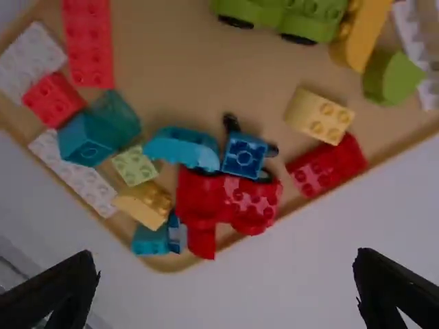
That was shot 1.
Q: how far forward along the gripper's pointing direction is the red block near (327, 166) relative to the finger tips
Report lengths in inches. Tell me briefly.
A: About 5.6 inches along the axis.
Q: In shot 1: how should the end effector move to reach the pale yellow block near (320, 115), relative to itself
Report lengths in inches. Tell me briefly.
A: It's 3.1 inches right, 0.6 inches up and 5.8 inches forward.
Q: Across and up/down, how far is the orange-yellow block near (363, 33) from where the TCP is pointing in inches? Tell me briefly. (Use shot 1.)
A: The move is 3.7 inches right and 3.0 inches up.
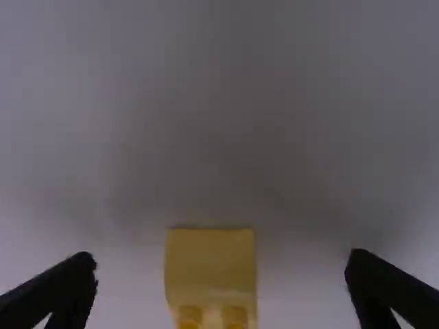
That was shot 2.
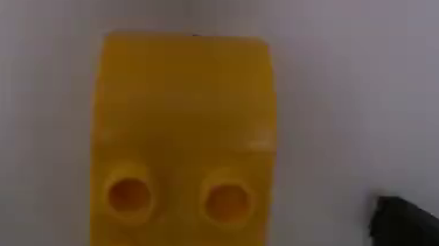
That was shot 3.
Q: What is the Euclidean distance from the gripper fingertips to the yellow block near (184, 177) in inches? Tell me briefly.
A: About 1.0 inches.
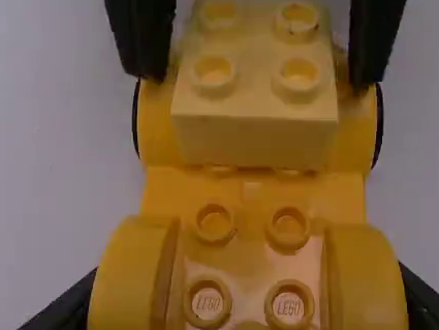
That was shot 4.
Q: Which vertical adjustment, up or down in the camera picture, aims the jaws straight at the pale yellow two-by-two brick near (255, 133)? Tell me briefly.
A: Up, in the image.
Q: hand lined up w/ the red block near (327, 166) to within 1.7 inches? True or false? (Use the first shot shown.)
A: false
